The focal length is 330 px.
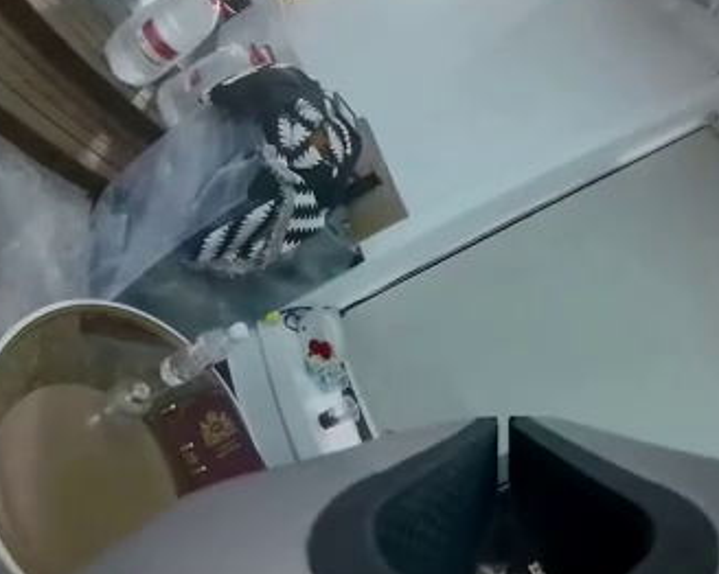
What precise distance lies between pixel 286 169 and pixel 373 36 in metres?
1.474

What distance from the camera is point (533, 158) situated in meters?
1.075

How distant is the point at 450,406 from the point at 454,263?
22.70 inches

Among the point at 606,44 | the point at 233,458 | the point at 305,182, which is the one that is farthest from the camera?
the point at 606,44

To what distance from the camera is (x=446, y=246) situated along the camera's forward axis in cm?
132.6

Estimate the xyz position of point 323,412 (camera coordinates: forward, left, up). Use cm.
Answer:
(128.4, 15.1, -47.0)

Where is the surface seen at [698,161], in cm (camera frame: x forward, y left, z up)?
(90.7, -152.8, 58.9)

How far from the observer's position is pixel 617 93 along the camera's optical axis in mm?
969

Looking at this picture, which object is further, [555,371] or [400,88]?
[400,88]

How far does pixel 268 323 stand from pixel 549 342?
1079 millimetres

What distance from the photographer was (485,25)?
1.369m

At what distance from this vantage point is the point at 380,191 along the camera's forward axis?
1.272 meters

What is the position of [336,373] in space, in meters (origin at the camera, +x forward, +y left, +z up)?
(1.306, 0.094, -0.326)

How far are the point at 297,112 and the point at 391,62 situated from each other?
3.418ft

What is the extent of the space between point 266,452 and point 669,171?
82.42 inches

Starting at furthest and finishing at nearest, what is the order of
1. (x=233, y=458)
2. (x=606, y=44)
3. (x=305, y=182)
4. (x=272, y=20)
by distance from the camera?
1. (x=272, y=20)
2. (x=606, y=44)
3. (x=305, y=182)
4. (x=233, y=458)

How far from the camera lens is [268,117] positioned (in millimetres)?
840

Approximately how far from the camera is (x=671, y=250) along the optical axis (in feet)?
3.003

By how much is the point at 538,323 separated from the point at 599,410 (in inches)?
16.12

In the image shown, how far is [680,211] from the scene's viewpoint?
36.25 inches

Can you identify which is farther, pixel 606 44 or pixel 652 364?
pixel 606 44

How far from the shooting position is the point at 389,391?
1.330 m
